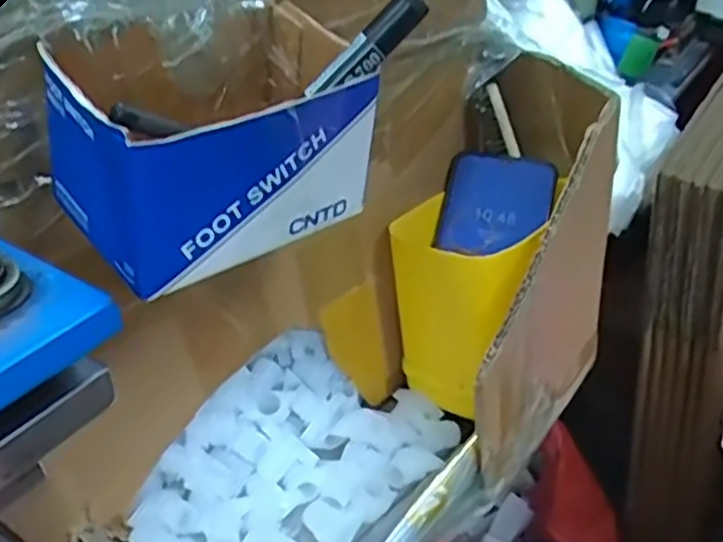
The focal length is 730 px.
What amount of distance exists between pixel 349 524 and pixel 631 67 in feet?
2.793

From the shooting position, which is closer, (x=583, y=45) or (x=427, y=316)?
(x=427, y=316)

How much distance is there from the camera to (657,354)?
0.833 meters

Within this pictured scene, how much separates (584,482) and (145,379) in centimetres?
69.2

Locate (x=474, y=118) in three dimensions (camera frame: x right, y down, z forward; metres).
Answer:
(0.083, -0.112, 0.535)

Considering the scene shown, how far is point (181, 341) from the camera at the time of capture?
0.407 m

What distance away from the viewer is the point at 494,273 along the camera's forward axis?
438 millimetres

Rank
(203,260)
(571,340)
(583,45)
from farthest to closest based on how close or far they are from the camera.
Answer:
(583,45)
(571,340)
(203,260)

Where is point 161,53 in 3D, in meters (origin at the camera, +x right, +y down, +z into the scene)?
(-0.090, -0.098, 0.330)

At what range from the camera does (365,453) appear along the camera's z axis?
477 mm

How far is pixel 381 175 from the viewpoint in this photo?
0.474 meters

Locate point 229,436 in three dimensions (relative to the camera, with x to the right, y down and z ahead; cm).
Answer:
(-8.3, 10.4, 45.6)

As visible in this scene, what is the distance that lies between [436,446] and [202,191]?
0.283 metres

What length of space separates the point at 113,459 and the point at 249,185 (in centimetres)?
21.4

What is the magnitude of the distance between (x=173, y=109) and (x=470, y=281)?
20.4 centimetres

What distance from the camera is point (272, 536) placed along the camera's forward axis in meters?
0.427

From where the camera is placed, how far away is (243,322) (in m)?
0.425

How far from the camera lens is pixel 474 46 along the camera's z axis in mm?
534

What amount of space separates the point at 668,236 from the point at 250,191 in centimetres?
53.9

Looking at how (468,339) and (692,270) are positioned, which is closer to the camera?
(468,339)

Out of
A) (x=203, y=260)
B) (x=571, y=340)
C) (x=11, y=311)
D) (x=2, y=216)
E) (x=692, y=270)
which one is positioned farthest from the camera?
(x=692, y=270)

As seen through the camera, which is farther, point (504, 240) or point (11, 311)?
point (504, 240)

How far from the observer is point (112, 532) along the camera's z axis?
418 mm
